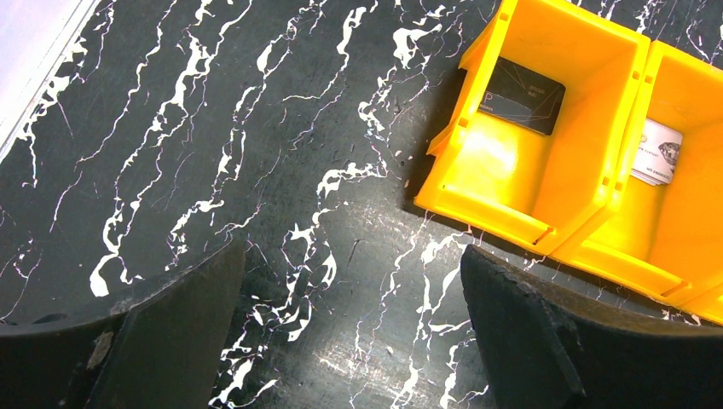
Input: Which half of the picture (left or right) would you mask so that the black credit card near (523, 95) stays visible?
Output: left
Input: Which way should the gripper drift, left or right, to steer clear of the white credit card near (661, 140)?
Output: left
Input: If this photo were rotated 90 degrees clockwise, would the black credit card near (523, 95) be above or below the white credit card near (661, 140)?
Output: above
